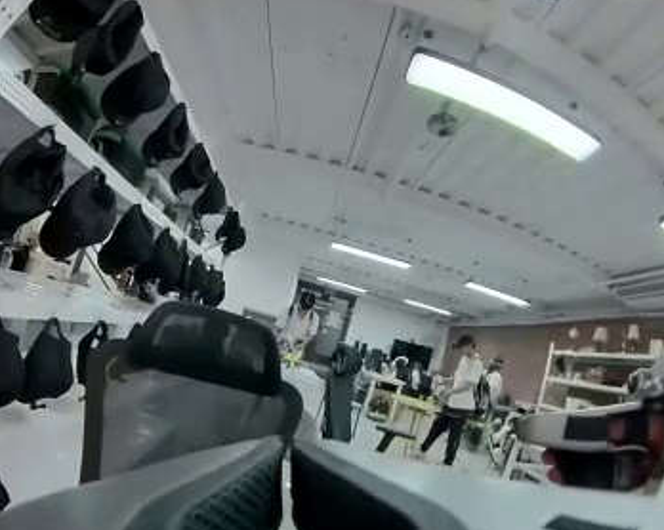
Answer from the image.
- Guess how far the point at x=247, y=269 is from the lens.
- 4969 millimeters
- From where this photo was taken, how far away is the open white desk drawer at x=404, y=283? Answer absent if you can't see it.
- absent
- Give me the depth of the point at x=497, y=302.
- 4985 millimeters
